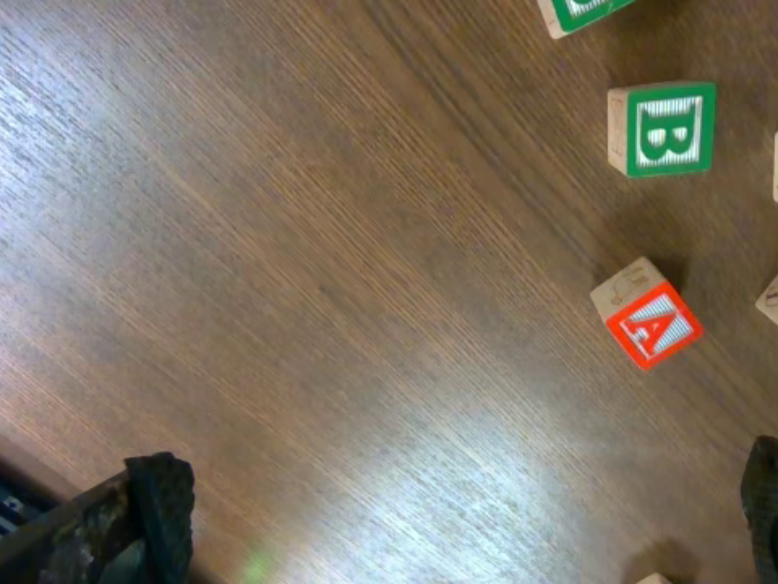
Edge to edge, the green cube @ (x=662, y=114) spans 3.7 cm.
